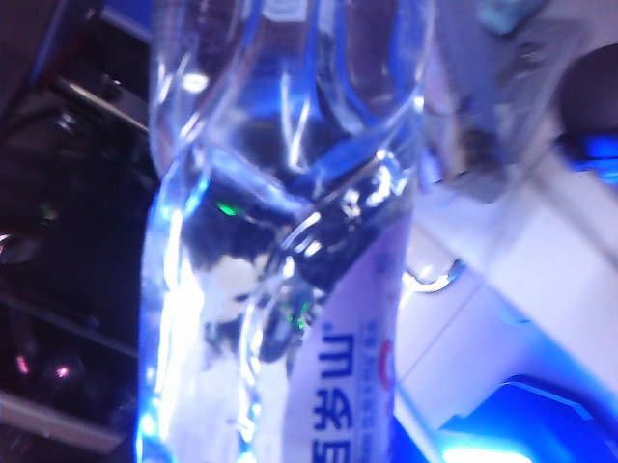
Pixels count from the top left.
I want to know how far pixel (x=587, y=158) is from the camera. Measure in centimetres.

The range from the camera to pixel (x=587, y=158) is 23.8 centimeters.

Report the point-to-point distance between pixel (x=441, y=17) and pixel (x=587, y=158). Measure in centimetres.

Straight-line distance, pixel (x=441, y=17) to pixel (x=587, y=158): 15.9 centimeters.

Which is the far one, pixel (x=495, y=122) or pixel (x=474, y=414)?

Between pixel (x=495, y=122) and pixel (x=474, y=414), the greater distance from the camera belongs to pixel (x=474, y=414).

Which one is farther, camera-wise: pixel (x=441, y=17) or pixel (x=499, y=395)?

When pixel (x=441, y=17) and pixel (x=499, y=395) are compared by camera distance, the farther is pixel (x=499, y=395).

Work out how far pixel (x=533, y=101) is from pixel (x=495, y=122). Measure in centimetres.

Pixel (x=533, y=101) and pixel (x=495, y=122) sit about 13.6 centimeters from each other.

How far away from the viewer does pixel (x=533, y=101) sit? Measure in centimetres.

The depth of pixel (x=533, y=101) is 46.6 centimeters.

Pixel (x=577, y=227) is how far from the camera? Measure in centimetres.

The z-distance from the camera to pixel (x=577, y=227) is 42.4 centimeters.

